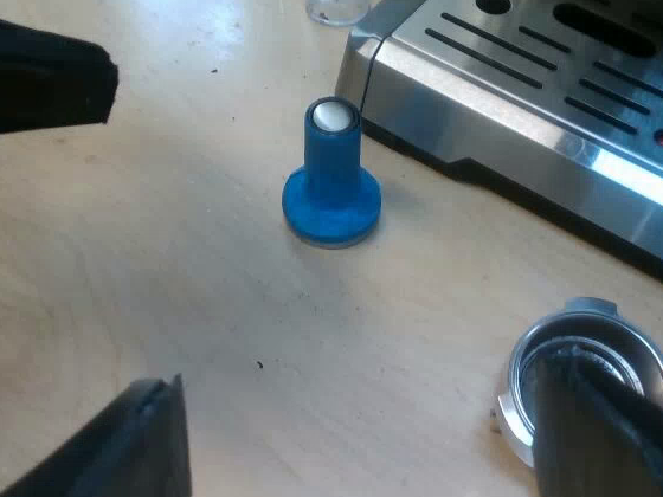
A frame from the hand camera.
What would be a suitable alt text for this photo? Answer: A blue tamper-like tool stands on a pale wooden table near a metal machine and a round metal basket.
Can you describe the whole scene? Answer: A blue object with a wide round base and a silver top stands on a light wooden surface. A stainless steel machine with a slotted tray is at the upper right, and a round metal filter holder is at the lower right. Dark gripper parts reach in from the edges, and a few dark specks are scattered on the table.
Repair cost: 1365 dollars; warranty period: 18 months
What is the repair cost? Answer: 1365 dollars
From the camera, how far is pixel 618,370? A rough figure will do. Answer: 27 centimeters
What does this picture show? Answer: It shows a wooden tabletop with a blue upright tool, part of a stainless steel machine with a slotted tray, and a round metal cup-like piece, with dark gripper parts at the edges.
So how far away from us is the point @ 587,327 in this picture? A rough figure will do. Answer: 27 centimeters
